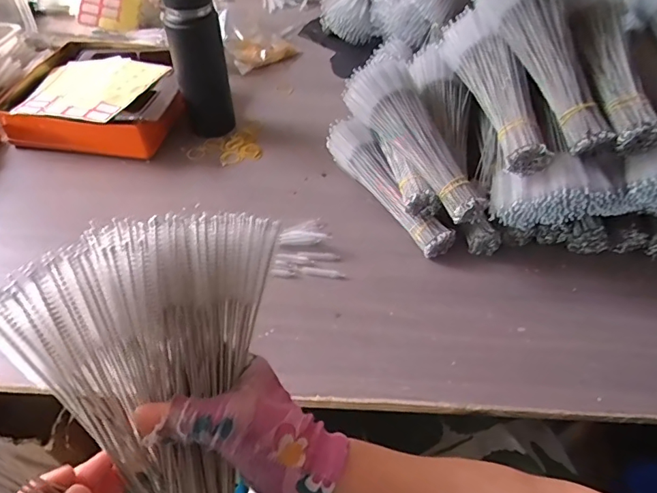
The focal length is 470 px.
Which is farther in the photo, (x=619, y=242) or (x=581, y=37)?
(x=619, y=242)

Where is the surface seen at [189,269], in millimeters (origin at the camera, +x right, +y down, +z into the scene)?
(-91, 15, 308)

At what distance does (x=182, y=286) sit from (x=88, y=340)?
0.208 ft

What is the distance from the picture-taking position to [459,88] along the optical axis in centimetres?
66.0

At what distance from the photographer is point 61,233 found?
2.236ft

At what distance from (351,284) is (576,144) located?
305 millimetres

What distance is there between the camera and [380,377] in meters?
0.53

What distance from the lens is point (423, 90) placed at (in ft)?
2.21

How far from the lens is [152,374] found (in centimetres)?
30.0

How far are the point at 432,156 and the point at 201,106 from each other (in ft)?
1.33

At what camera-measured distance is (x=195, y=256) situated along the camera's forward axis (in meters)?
0.31

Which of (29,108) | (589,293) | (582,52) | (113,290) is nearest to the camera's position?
(113,290)

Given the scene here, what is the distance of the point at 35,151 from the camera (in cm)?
76.4

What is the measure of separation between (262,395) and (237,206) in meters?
0.44

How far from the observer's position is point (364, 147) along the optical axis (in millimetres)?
683

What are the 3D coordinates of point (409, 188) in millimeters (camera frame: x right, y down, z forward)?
(109, -78, 633)

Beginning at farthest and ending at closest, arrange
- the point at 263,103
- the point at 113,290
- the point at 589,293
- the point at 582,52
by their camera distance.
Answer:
the point at 263,103 > the point at 589,293 > the point at 582,52 > the point at 113,290

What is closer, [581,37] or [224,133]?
[581,37]

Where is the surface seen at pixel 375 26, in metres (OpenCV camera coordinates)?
(0.093, -0.433, 0.932)

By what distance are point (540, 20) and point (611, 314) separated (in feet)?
1.18

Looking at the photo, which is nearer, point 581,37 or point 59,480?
point 59,480

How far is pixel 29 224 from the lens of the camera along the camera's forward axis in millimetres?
681

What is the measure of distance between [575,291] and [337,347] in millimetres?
314
